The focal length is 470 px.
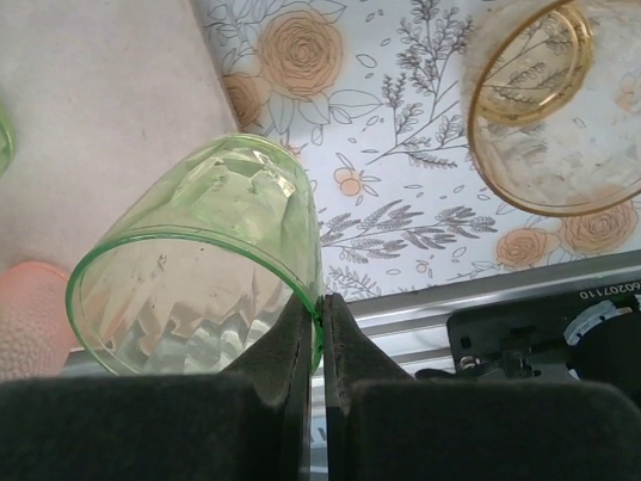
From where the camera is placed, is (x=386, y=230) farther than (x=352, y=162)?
Yes

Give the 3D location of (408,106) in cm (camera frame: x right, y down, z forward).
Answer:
(4.3, -6.4, 22.6)

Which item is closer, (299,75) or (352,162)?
(299,75)

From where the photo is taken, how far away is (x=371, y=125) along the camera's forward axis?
0.763 ft

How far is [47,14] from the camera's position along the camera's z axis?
214mm

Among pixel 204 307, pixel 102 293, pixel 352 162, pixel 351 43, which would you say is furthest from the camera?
pixel 352 162

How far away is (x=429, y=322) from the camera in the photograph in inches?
11.83

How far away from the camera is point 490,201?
0.25 metres

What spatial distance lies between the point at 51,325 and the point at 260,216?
0.20 metres

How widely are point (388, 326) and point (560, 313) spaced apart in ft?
0.34

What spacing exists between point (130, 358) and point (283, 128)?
136mm

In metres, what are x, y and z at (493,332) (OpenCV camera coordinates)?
(0.108, 0.057, 0.291)

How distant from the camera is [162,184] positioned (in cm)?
14.9

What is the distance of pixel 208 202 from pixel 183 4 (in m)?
0.12

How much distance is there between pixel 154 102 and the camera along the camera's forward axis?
9.14 inches

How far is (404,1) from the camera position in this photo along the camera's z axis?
201 mm

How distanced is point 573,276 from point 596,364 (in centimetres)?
5.1

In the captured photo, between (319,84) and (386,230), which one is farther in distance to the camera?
(386,230)

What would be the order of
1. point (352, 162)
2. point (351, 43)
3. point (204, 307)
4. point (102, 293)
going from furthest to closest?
point (352, 162) → point (351, 43) → point (204, 307) → point (102, 293)

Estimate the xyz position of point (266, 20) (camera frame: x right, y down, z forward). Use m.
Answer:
(-0.024, -0.099, 0.210)

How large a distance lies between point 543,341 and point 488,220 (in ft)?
0.31

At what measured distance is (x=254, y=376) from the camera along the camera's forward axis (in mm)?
80

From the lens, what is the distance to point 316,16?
0.21 meters
